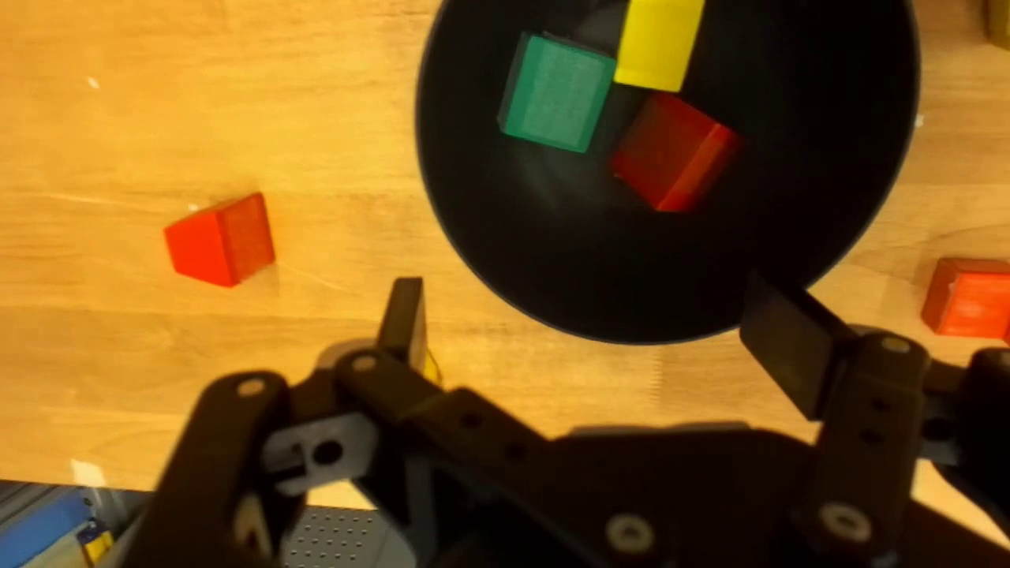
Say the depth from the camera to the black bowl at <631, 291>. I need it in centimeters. Approximately 25.3 cm
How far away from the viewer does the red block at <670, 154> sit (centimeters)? Approximately 24.7 cm
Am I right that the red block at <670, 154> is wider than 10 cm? No
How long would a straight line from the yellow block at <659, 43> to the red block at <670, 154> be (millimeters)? Approximately 44 mm
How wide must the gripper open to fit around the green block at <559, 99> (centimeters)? Approximately 4.1 cm
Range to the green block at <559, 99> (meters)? Approximately 0.241 m
